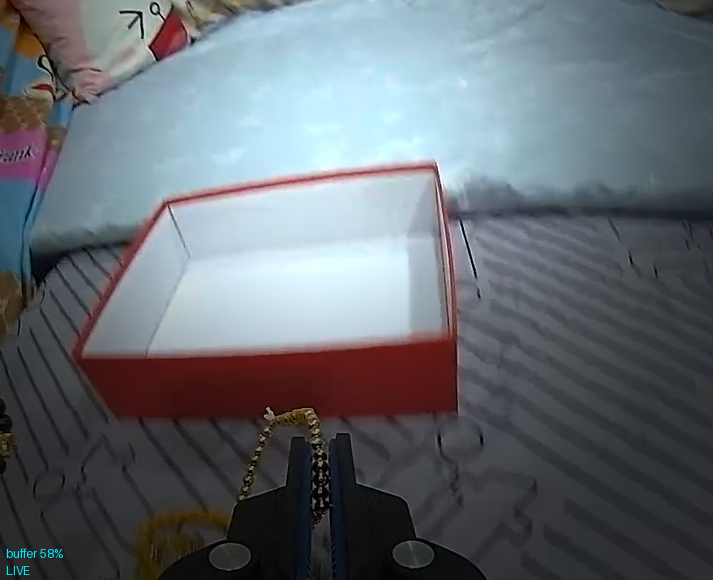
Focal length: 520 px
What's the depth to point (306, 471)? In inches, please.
4
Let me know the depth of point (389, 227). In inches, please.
17
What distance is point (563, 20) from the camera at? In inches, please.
31
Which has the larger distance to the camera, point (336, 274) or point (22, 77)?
point (22, 77)
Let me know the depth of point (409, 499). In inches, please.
10
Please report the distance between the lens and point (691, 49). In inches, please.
27
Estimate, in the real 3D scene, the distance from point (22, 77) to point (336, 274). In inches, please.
29
